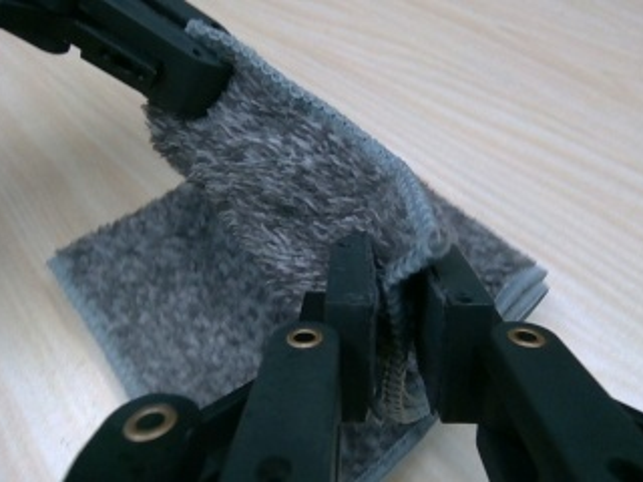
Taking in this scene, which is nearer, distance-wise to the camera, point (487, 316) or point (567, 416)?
point (567, 416)

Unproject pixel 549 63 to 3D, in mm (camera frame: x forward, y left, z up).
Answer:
(254, -138, 108)

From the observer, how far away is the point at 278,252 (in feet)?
0.381

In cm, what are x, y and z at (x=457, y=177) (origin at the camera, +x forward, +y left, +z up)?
(20.7, -6.6, 3.1)

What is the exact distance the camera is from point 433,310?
0.077 metres

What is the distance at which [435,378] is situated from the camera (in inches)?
3.00

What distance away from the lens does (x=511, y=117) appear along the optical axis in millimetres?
229

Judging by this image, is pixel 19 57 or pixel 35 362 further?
pixel 19 57

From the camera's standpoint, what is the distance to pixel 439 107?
0.780ft

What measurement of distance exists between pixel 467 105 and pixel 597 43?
110mm

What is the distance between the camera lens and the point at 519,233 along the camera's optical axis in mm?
186

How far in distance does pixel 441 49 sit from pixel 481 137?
0.272 ft

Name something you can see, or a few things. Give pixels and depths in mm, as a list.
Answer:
- towel (260, 171): 120 mm

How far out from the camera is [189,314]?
150 mm

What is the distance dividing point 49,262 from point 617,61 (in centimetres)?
32.3

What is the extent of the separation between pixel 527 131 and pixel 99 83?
0.252 m

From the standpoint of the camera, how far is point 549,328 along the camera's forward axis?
16.0 cm

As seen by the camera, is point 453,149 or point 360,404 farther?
point 453,149
